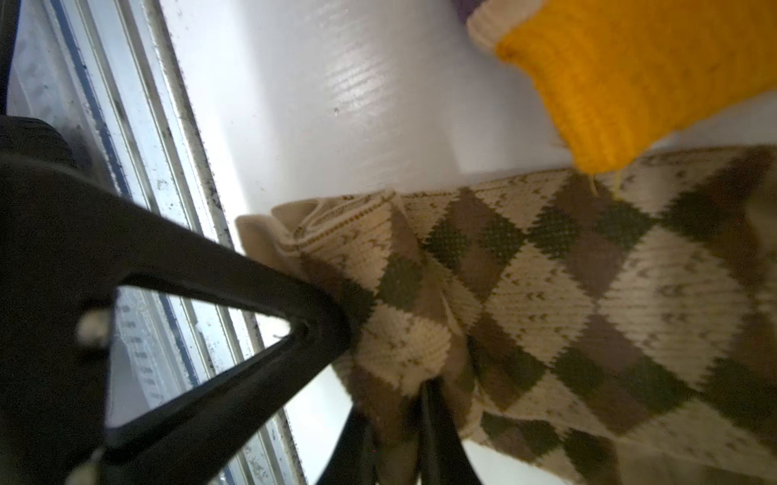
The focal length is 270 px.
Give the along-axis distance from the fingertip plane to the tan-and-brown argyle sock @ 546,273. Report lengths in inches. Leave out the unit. 0.2
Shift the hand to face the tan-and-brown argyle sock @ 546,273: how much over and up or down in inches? right 1.8, up 1.6
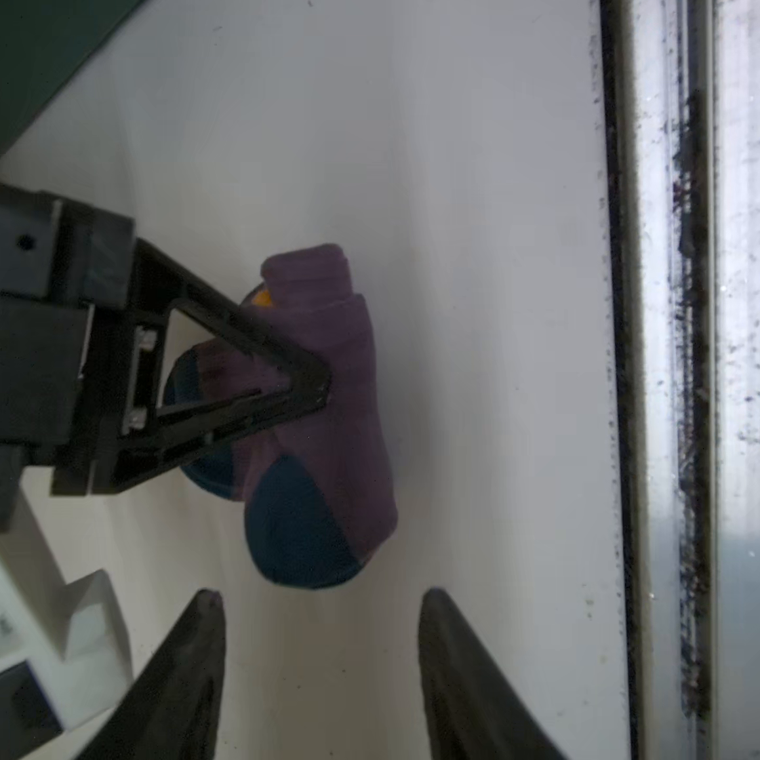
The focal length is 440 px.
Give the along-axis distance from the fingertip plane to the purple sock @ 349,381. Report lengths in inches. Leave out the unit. 3.4
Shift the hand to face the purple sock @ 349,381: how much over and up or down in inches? right 0.4, up 0.3
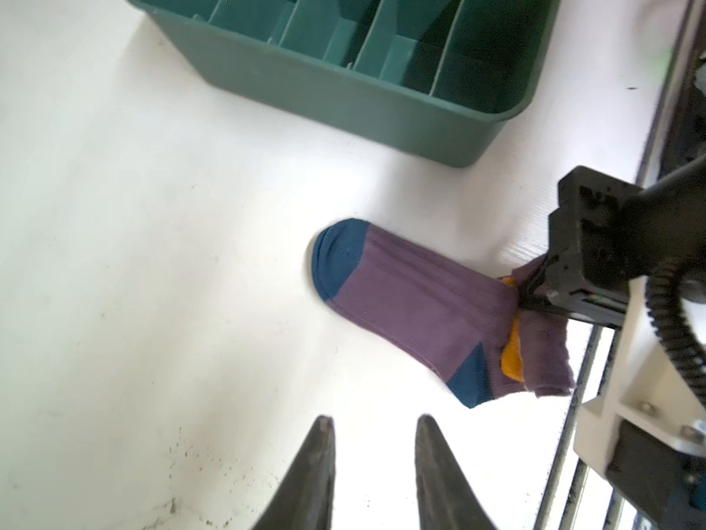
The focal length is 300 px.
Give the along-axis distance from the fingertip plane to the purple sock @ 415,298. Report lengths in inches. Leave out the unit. 5.8
